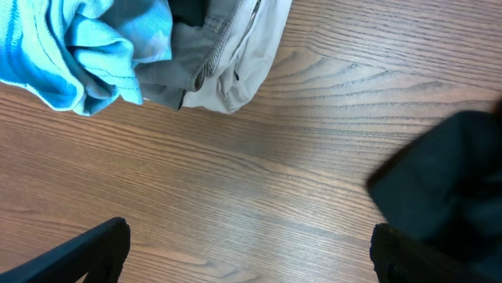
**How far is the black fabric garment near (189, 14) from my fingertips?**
The straight-line distance between the gripper tips and the black fabric garment near (189, 14) is 14.6 cm.

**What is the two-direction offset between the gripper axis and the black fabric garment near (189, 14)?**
The in-plane displacement from the gripper axis to the black fabric garment near (189, 14) amounts to 4.1 cm left and 7.4 cm up.

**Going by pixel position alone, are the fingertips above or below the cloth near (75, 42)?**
The fingertips appear below the cloth near (75, 42) in the image.

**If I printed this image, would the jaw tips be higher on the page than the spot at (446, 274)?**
Yes.

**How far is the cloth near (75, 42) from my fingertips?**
The straight-line distance between the gripper tips and the cloth near (75, 42) is 12.8 cm.

